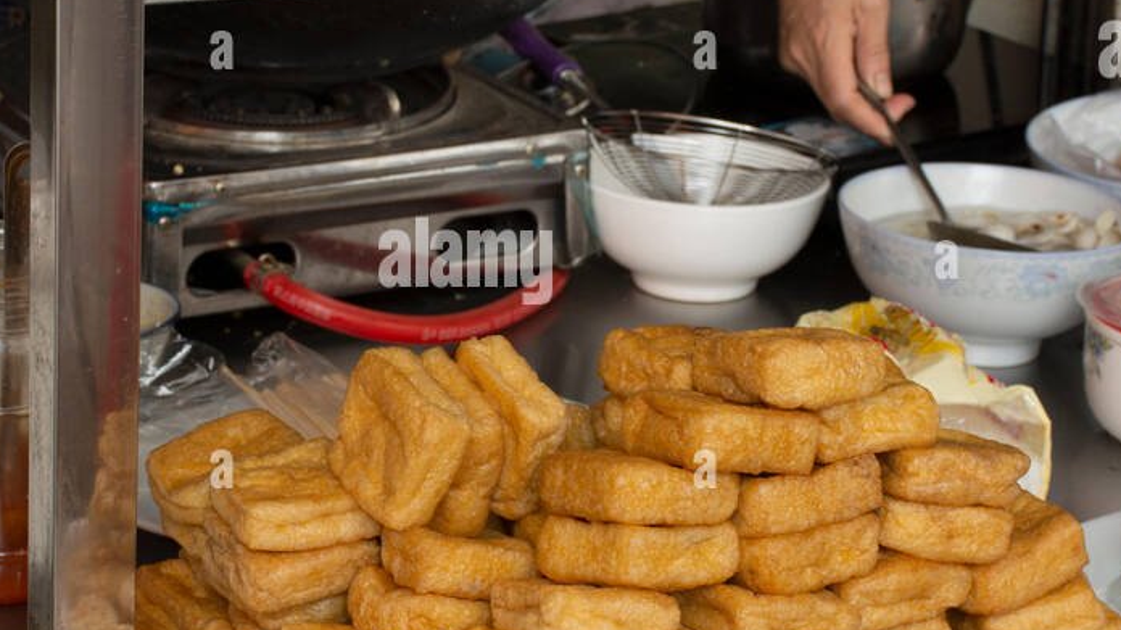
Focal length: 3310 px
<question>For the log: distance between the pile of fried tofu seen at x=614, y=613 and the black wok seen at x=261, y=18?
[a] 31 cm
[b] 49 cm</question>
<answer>[b]</answer>
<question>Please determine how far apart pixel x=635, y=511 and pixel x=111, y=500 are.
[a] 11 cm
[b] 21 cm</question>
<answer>[b]</answer>
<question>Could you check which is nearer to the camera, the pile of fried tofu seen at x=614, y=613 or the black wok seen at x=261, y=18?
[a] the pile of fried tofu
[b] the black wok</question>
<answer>[a]</answer>
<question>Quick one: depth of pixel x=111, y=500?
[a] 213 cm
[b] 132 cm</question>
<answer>[b]</answer>
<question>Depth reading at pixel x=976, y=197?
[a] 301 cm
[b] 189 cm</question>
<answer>[b]</answer>
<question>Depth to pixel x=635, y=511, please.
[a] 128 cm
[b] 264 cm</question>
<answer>[a]</answer>
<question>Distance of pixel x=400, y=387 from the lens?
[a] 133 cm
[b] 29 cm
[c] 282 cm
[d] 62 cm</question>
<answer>[a]</answer>
